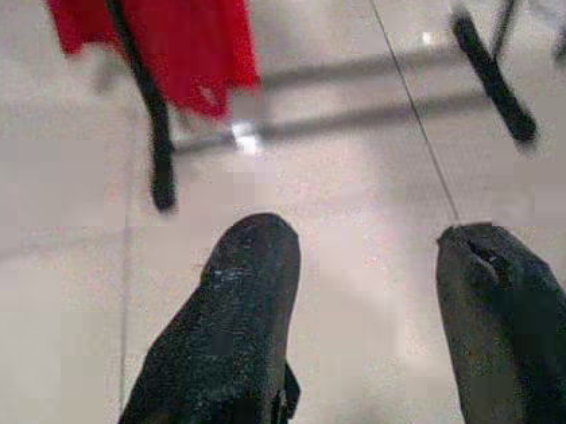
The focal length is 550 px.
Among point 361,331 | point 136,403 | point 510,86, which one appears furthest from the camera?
point 510,86

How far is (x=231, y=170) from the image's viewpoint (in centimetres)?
95.4

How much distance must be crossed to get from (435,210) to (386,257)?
0.123 metres

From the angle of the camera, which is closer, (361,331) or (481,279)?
(481,279)

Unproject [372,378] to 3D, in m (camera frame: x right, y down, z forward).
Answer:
(0.125, 0.233, 0.753)

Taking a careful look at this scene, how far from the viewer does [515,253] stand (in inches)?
3.03

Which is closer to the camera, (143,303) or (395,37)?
(143,303)

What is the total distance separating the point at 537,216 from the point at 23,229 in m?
0.840

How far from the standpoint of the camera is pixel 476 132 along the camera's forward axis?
965mm

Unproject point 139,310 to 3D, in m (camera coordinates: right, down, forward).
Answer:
(-0.213, 0.147, 0.834)

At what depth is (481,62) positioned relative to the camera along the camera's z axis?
104.0 cm

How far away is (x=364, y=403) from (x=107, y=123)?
0.674m

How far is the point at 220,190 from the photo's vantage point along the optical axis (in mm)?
933

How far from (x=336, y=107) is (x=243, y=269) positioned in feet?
3.175

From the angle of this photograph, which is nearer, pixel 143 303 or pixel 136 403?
pixel 136 403

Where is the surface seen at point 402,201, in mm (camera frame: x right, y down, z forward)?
(199, -17, 898)

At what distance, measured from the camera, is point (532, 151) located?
93.1 centimetres

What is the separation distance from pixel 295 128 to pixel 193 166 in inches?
7.70

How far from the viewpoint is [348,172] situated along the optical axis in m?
0.935

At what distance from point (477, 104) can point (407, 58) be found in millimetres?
176

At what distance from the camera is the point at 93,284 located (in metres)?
0.862

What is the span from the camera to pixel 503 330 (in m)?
0.067

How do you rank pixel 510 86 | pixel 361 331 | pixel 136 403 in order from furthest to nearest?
pixel 510 86 > pixel 361 331 > pixel 136 403
